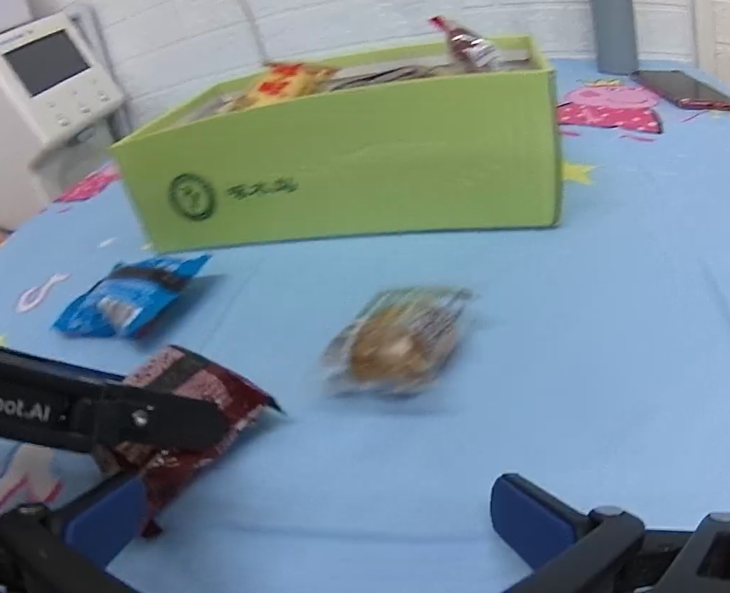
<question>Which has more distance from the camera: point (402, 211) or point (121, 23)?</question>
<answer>point (121, 23)</answer>
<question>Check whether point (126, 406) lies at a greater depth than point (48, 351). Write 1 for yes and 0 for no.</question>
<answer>0</answer>
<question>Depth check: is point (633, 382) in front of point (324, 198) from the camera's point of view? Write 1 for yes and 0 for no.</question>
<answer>1</answer>
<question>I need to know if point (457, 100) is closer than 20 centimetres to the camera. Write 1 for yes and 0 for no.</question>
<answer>0</answer>
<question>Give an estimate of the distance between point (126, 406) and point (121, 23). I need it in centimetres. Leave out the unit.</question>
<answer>90.0</answer>
